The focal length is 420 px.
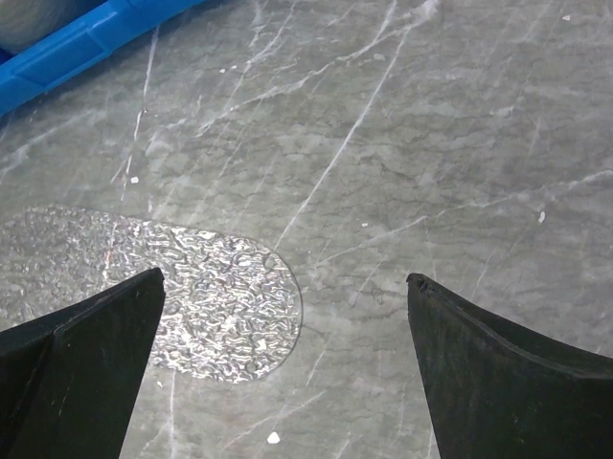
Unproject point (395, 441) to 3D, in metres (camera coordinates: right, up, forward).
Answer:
(0.066, -0.159, 0.312)

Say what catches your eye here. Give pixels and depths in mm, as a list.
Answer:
- tabletop (459,143): 321 mm

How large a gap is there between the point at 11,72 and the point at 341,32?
0.27m

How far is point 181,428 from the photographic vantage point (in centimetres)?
33.7

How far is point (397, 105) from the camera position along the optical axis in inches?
13.01

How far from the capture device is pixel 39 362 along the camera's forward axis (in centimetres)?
7.9

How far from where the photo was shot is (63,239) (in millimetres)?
365

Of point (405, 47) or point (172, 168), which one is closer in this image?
point (405, 47)

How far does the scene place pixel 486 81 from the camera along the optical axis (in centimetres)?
32.1

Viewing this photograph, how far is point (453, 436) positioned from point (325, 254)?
0.23 m

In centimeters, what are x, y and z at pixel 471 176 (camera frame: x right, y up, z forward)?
(12.5, 4.0, 31.8)

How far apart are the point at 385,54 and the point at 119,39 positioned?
0.717 feet

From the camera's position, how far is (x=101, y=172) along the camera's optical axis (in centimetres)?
36.6

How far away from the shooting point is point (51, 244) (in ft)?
1.21

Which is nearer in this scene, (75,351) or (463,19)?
(75,351)

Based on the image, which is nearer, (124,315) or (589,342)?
(124,315)

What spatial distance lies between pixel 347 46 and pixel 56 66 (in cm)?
24.0

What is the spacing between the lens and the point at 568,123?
0.31 m
